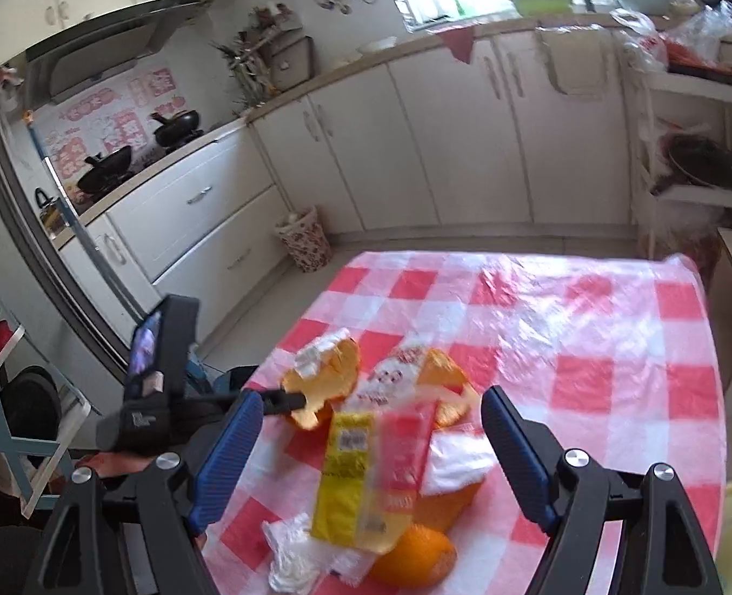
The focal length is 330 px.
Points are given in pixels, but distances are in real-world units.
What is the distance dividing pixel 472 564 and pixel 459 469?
74 millimetres

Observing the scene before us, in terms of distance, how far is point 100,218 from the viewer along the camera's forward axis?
0.873 m

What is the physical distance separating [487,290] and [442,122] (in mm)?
864

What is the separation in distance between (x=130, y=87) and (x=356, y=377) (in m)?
2.051

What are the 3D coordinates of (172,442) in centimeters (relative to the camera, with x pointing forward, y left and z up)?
(15.9, 11.6, -8.5)

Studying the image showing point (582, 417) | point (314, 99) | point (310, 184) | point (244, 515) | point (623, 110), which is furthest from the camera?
point (310, 184)

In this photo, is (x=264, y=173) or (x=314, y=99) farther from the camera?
(x=264, y=173)

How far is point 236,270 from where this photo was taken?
1.391 m

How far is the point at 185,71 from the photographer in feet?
4.837

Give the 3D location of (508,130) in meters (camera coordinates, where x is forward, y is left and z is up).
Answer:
(0.893, -0.450, 0.536)

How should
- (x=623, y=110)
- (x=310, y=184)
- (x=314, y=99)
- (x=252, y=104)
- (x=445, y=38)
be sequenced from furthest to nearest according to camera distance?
(x=252, y=104) > (x=310, y=184) > (x=314, y=99) > (x=445, y=38) > (x=623, y=110)

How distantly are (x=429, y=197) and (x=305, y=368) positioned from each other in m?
1.067

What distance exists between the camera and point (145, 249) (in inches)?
40.82

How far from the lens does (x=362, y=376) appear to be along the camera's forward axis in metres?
0.337

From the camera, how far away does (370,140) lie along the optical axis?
117.4cm

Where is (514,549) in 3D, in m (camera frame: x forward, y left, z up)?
(0.157, -0.099, -0.167)

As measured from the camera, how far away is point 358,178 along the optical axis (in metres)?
1.327

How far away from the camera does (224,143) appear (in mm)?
1265

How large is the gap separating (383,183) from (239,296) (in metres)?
0.793

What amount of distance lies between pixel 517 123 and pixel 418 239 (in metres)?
0.657

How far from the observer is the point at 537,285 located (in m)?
0.342

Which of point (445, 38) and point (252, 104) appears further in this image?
point (252, 104)

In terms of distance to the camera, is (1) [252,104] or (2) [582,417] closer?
(2) [582,417]
